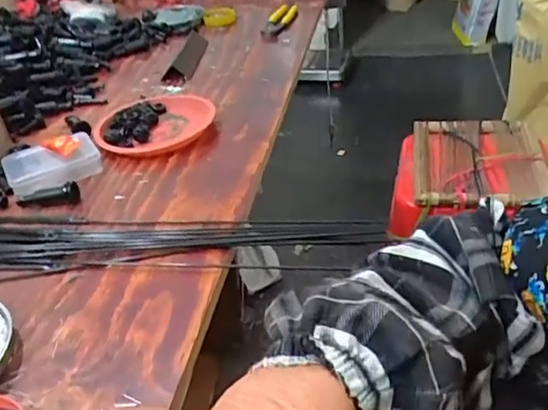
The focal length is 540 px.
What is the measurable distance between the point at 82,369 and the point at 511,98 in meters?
1.559

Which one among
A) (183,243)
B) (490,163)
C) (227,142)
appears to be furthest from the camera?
(490,163)

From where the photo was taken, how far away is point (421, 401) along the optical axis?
0.222 meters

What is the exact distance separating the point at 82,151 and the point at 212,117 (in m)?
0.170

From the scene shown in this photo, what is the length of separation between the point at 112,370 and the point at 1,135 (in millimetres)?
394

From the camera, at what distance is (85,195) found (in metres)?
0.603

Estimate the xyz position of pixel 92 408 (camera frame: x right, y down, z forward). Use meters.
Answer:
(-0.126, 0.141, 0.372)

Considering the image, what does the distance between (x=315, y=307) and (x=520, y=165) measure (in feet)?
3.051

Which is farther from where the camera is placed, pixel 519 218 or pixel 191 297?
pixel 191 297

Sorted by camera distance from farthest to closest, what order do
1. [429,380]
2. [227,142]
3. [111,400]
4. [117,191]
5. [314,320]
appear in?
[227,142], [117,191], [111,400], [314,320], [429,380]

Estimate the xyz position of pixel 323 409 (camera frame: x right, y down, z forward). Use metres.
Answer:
(0.019, 0.079, 0.207)

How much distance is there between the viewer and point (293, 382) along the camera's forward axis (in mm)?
218

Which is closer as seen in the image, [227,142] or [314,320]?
[314,320]

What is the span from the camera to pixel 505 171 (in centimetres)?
104.8

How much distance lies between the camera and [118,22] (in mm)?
1045

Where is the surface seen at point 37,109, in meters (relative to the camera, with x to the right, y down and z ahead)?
(-0.334, -0.135, 0.759)

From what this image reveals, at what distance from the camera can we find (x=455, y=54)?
8.404ft

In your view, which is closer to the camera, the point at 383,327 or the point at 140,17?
the point at 383,327

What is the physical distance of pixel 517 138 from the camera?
1162 mm

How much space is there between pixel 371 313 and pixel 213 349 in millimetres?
1174

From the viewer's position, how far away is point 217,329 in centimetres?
134.6

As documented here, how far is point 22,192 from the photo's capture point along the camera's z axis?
1.989 ft

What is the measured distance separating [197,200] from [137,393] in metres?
0.236
